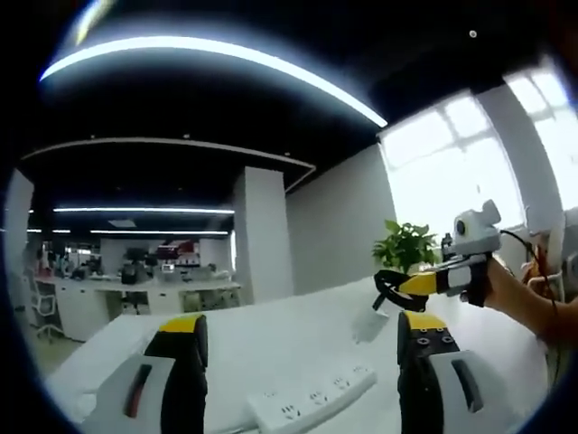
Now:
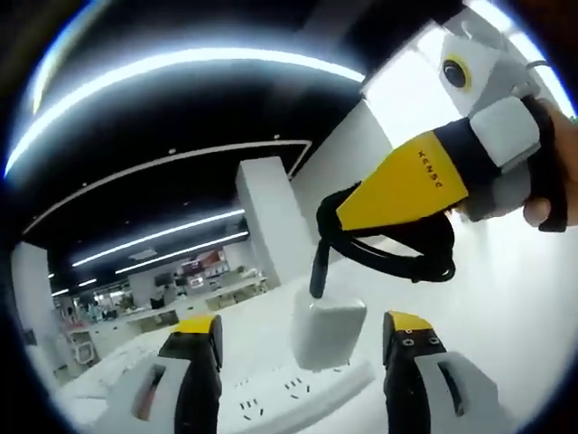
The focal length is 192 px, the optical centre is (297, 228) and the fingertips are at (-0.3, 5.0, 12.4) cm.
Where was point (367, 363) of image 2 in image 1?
[370, 373]
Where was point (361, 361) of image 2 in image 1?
[364, 371]
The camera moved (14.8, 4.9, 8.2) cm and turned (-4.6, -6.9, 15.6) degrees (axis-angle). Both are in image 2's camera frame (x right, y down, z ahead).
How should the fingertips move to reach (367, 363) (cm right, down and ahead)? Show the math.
Same point in image 1: (370, 373)
Lens distortion: too large to triangulate
Estimated depth ≈ 14.6 cm
Right of the camera ≈ 6.8 cm
Down from the camera ≈ 13.4 cm
From the fingertips = (right, down, depth) − fingertips = (6.8, 13.4, 14.6) − (-0.3, 5.0, 12.4) = (7.1, 8.4, 2.2) cm
Between the fingers? no
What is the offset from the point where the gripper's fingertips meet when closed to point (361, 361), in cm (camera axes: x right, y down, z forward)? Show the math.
Same point in image 1: (364, 371)
Lens distortion: too large to triangulate
Estimated depth ≈ 14.5 cm
Right of the camera ≈ 6.1 cm
Down from the camera ≈ 12.8 cm
From the fingertips = (right, down, depth) − fingertips = (6.1, 12.8, 14.5) − (-0.3, 5.0, 12.4) = (6.4, 7.8, 2.1) cm
Between the fingers? no
